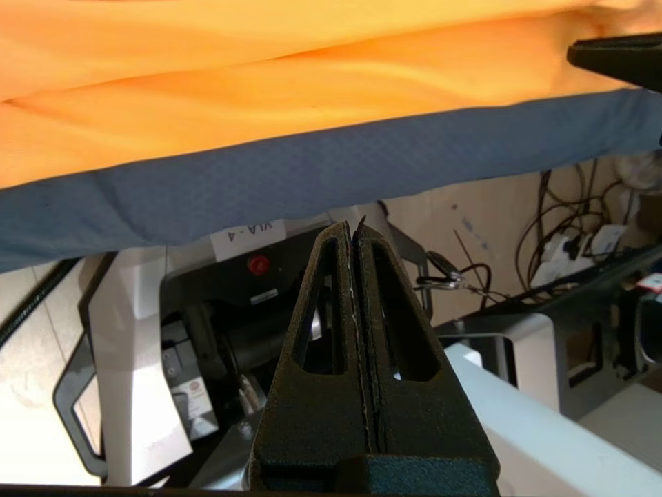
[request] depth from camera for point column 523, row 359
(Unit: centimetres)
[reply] 41.6 cm
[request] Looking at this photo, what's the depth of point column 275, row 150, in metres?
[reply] 0.257 m
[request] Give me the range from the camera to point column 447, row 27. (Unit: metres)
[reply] 0.271 m
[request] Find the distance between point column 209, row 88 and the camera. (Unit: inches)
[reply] 8.4 in
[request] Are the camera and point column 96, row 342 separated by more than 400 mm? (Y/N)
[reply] Y
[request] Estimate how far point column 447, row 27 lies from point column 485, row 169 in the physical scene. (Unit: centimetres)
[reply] 13.6 cm
